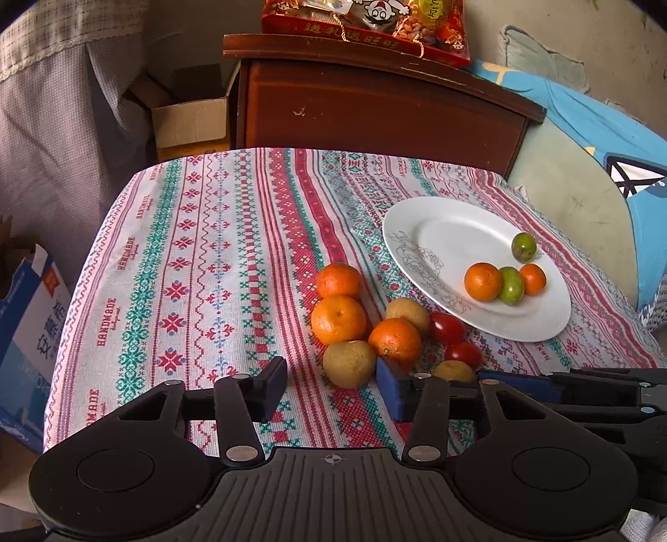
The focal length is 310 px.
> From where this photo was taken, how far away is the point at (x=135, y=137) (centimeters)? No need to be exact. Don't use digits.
thirty-seven centimetres
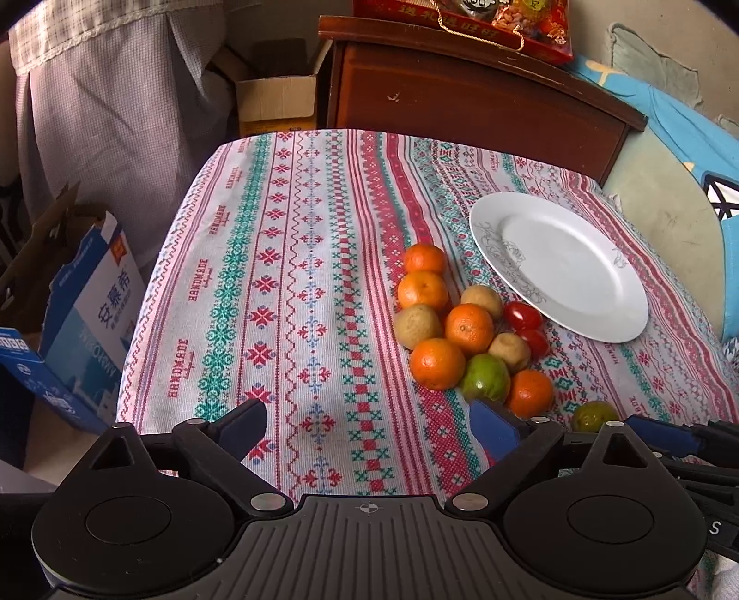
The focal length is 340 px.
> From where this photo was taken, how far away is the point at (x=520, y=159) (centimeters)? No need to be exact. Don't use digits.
forty-one centimetres
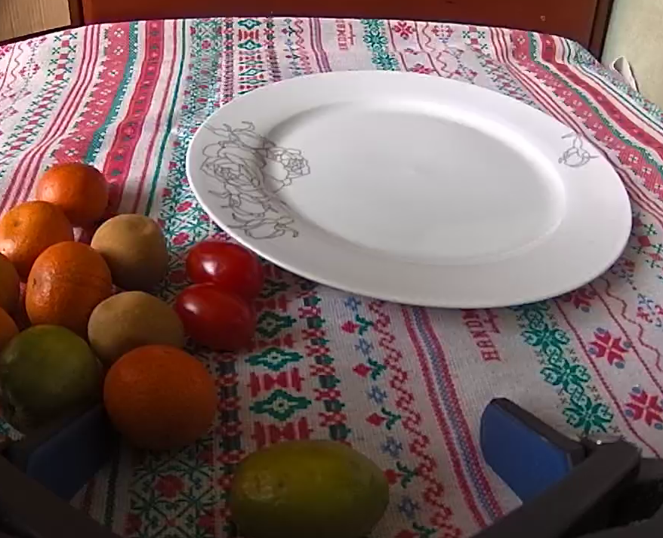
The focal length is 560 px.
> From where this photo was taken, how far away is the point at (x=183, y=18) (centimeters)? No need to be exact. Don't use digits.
thirty-nine centimetres
